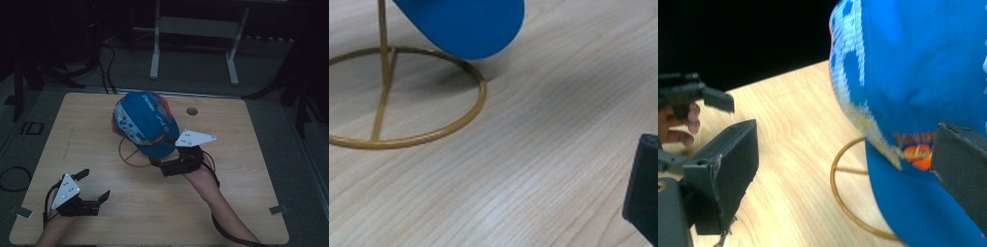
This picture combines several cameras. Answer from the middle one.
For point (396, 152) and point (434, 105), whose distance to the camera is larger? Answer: point (434, 105)
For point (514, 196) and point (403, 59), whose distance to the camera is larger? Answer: point (403, 59)
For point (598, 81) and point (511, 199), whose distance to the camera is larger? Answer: point (598, 81)
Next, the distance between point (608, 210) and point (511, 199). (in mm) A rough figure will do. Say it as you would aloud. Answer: fifty-one millimetres
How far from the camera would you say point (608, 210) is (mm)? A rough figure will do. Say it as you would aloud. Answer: two hundred twelve millimetres
